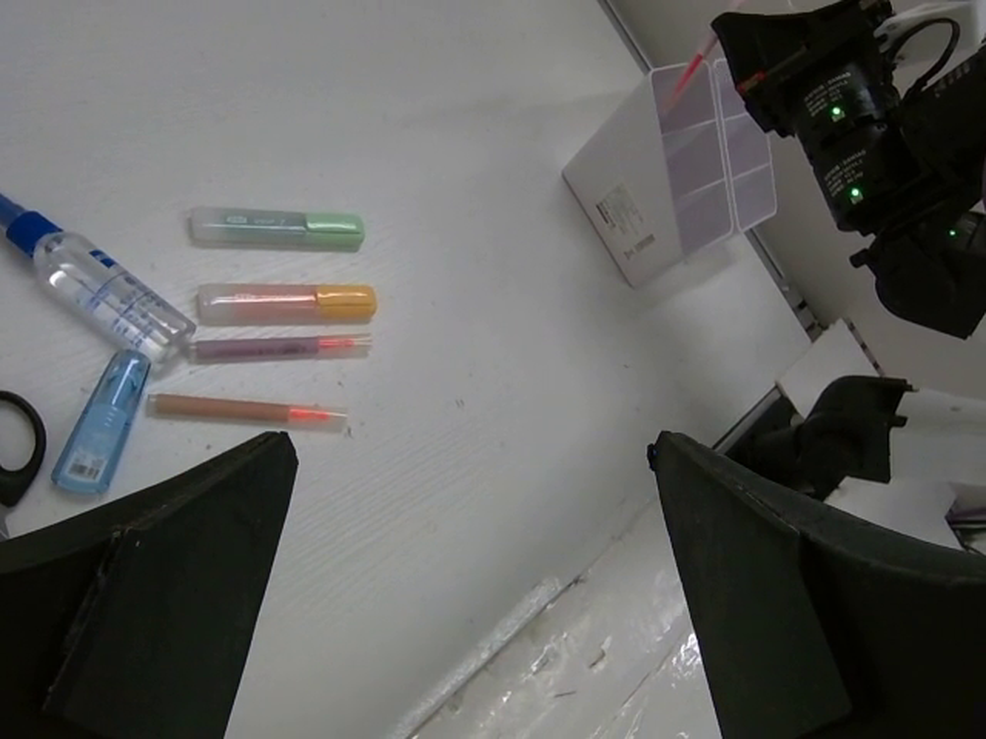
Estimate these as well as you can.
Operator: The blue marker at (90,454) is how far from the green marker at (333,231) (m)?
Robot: Approx. 0.212 m.
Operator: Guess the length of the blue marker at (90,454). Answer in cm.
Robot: Approx. 8.3 cm.
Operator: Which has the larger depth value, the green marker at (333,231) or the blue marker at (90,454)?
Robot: The green marker.
